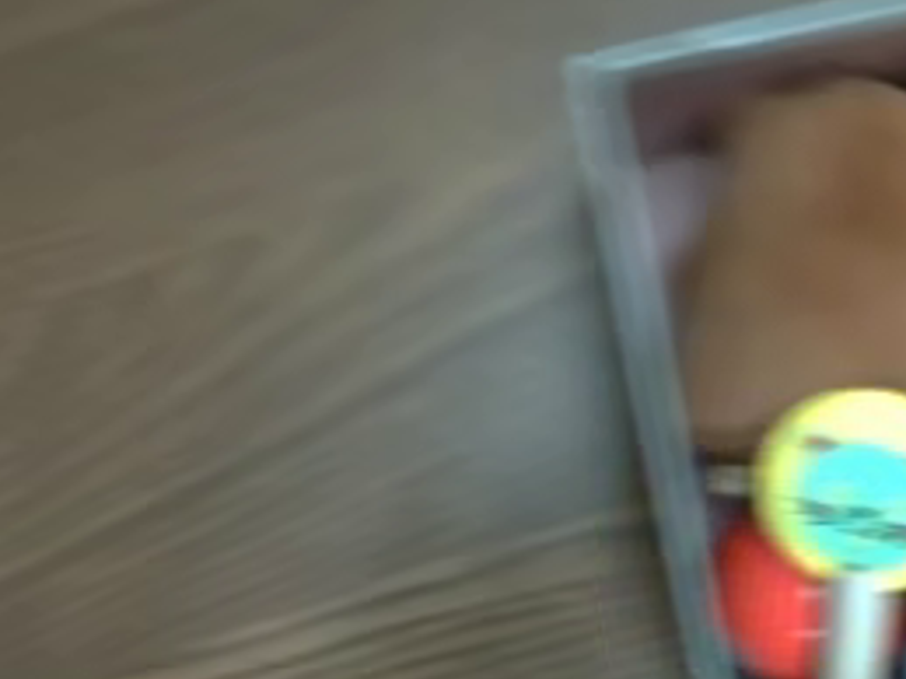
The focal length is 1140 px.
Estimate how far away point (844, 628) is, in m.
0.280
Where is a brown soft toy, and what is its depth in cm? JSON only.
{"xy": [823, 281], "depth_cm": 27.4}
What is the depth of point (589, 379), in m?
0.360
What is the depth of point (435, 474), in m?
0.360
